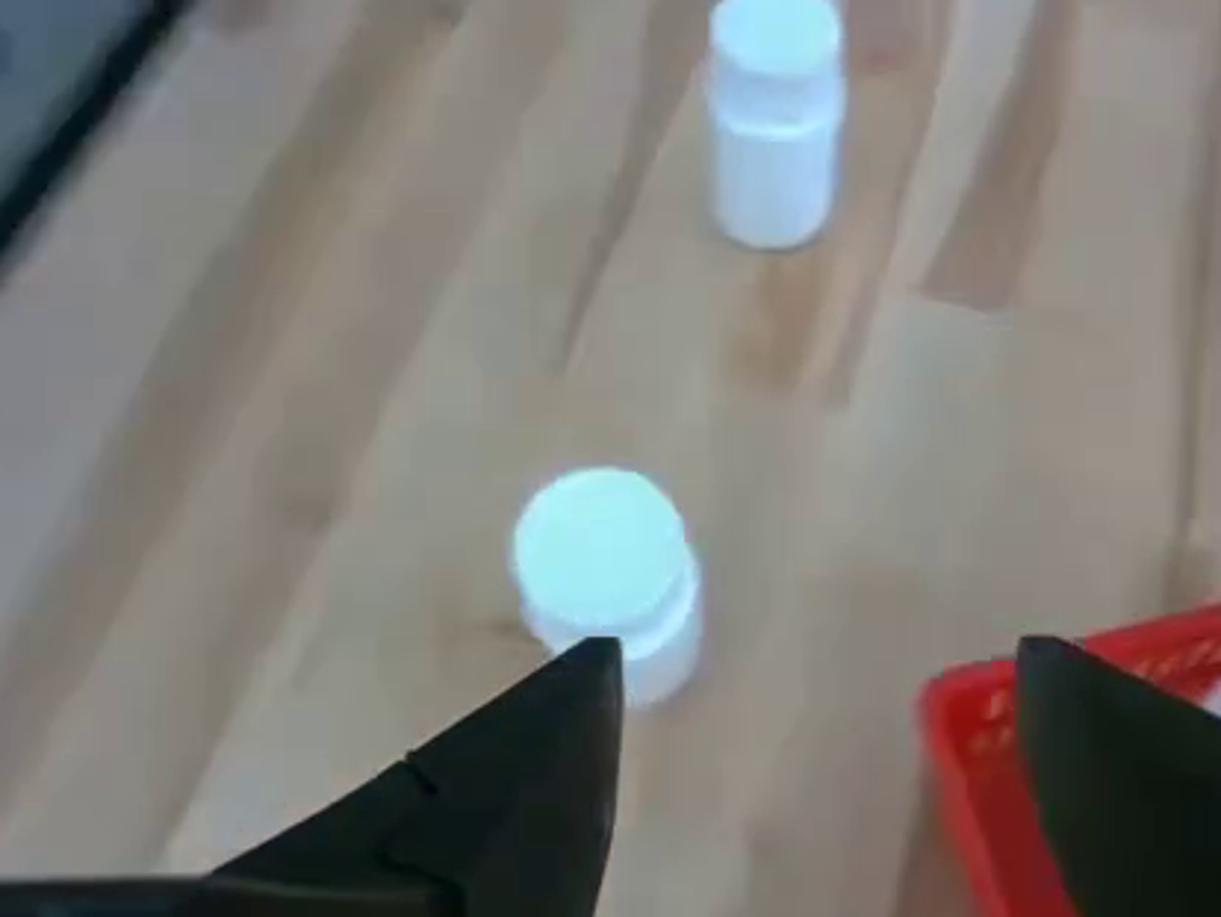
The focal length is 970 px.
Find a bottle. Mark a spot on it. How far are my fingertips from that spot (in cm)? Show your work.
Where the fingertips would meet: at (843, 689), depth ≈ 10.9 cm
Bottle: at (777, 78), depth ≈ 25.3 cm
Forward = object depth − fingertip depth = 25.3 − 10.9 = 14.4 cm
Right of the fingertips ≈ -0.3 cm
Down from the fingertips ≈ -13.6 cm
Straight-line distance = √(forward² + right² + down²) = √(14.4² + (-0.3)² + (-13.6)²) = 19.8 cm
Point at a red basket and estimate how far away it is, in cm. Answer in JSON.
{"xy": [1184, 650], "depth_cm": 20.7}
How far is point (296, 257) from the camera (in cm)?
30.7
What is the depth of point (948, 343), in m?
0.298
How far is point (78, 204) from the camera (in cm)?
31.5
